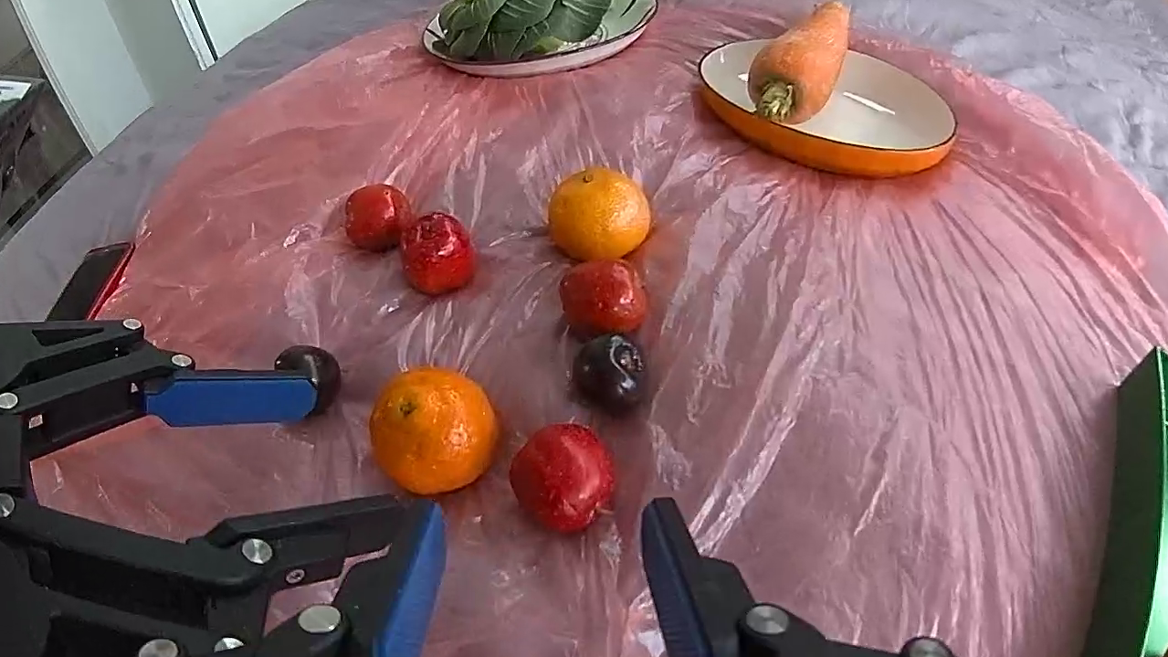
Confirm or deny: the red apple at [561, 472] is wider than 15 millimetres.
yep

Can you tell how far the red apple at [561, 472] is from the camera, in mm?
168 millimetres

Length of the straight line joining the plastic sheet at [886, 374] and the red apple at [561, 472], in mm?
124 millimetres

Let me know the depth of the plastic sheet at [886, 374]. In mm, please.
179 millimetres

